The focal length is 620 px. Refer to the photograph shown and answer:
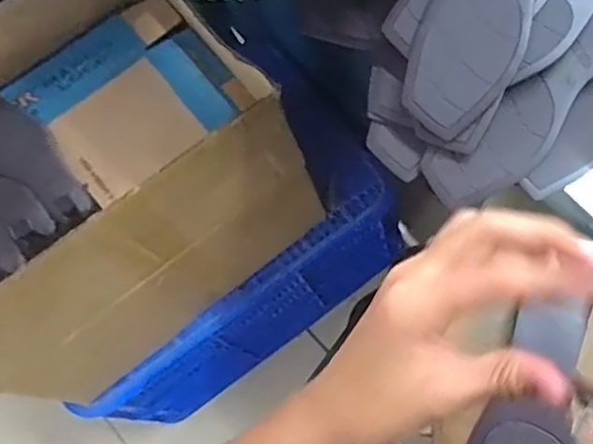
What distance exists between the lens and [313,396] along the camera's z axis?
0.30m

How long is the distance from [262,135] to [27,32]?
314 millimetres

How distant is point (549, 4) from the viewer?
17.18 inches

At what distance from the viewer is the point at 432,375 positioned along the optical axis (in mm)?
262

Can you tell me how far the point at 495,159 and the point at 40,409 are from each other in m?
1.19

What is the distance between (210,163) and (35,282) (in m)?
0.21

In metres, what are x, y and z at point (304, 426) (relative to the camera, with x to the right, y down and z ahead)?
(0.007, 0.097, 0.294)

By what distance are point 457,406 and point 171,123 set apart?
0.62 meters

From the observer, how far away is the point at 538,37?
438 mm

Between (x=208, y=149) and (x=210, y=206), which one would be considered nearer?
(x=208, y=149)

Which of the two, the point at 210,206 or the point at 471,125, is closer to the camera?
the point at 471,125

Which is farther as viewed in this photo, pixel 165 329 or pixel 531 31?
pixel 165 329

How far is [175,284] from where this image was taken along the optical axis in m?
0.87

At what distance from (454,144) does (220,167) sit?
34.4cm

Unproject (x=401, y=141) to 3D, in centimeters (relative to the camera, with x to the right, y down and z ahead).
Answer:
(8.8, -6.5, 49.1)

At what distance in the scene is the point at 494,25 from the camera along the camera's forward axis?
17.49 inches

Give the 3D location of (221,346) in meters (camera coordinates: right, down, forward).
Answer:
(-0.107, 0.203, 1.049)

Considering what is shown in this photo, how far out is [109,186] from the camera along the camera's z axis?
818 mm

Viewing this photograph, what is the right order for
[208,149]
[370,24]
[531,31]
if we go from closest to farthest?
[531,31]
[370,24]
[208,149]

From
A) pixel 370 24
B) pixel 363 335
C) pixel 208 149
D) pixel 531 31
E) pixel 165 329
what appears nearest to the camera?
pixel 363 335

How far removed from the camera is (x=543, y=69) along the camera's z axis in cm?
44.2

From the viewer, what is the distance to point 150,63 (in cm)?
83.4

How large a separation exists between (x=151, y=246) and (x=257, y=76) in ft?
0.76
